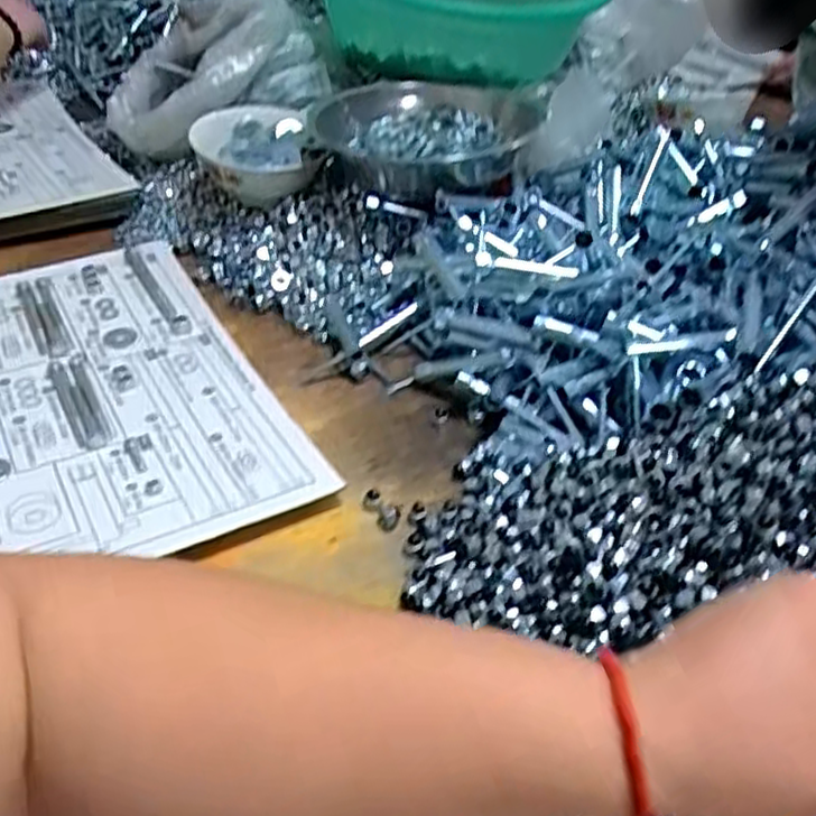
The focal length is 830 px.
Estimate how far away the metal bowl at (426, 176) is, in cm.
81.9
